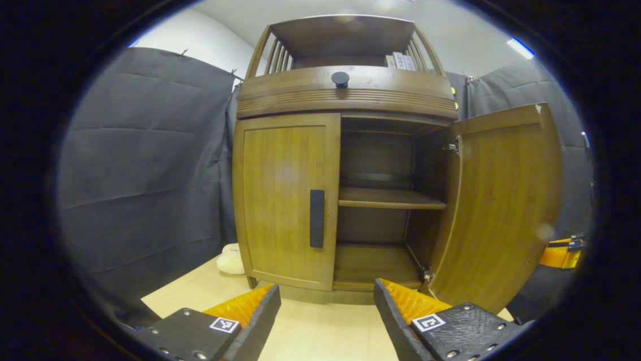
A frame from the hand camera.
The depth of point (431, 75) is 33 centimeters.
Point (386, 247) lies at roughly 71 centimeters from the camera.
From the camera's viewpoint, the farther of point (181, 285) and point (440, 120) is point (181, 285).
The distance between the lens and point (196, 174) is 108 centimeters.
